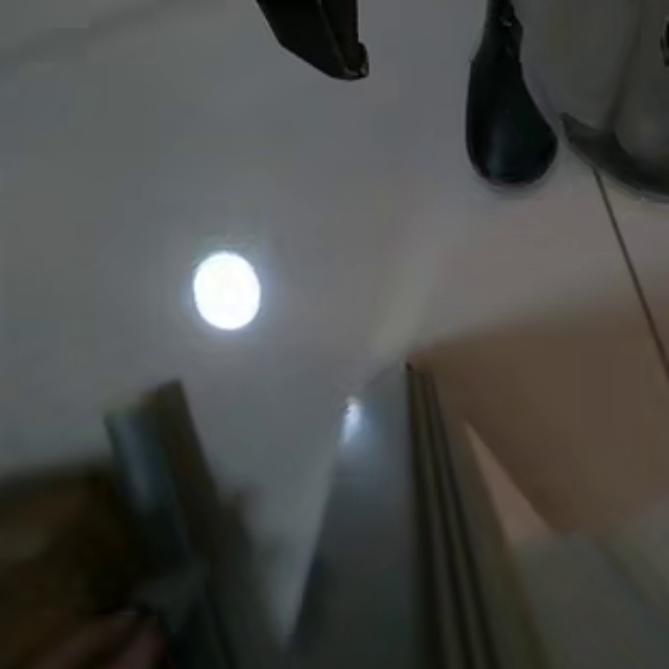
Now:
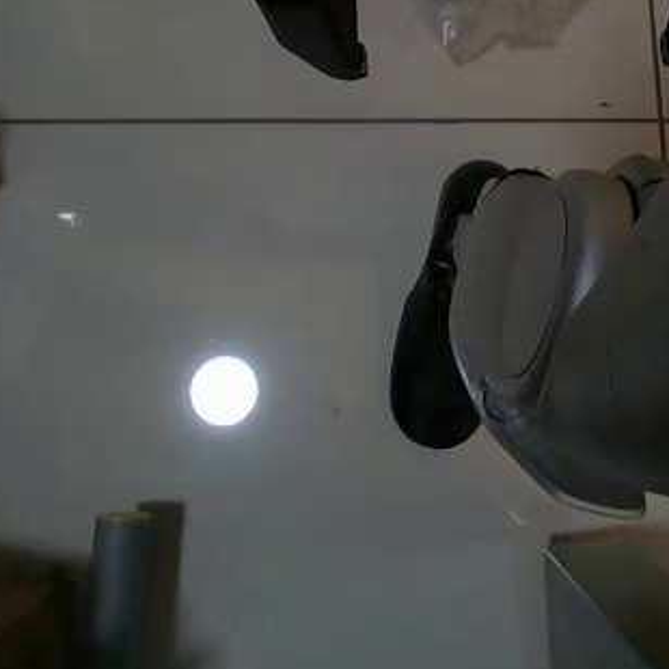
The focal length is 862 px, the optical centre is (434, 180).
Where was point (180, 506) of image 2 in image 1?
[176, 383]
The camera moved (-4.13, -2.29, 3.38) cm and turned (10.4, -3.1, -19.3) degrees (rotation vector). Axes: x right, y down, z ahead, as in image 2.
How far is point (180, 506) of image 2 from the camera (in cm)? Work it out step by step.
Match in image 1: (176, 383)
Lens distortion: small
Corrected for the turn = (176, 383) rotated by (-10.4, 3.1, 19.3) degrees = (133, 454)
Disparity in y = 454 - 506 = -52 px
Pixels from centre = 454 - 180 = 274 px
Depth = (focal length * move down - pixels from centre * move ahead) / disparity = (862 * (-2.29) - 274 * 3.38) / (-52) = (-1973.98 - 926.12) / (-52) = -2900.1 / (-52) = 55.8 cm
